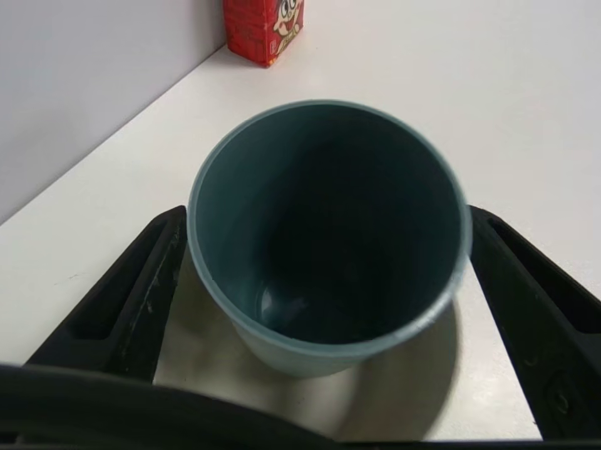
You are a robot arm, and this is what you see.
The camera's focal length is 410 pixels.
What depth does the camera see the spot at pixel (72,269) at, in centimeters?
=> 21.5 cm.
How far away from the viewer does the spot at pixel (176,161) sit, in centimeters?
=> 24.7 cm.
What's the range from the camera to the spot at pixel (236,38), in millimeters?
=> 273 mm.
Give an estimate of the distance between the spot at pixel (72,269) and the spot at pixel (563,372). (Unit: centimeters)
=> 22.2 cm.
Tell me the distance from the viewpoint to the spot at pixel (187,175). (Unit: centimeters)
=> 24.3 cm.
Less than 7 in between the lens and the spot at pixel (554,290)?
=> Yes.
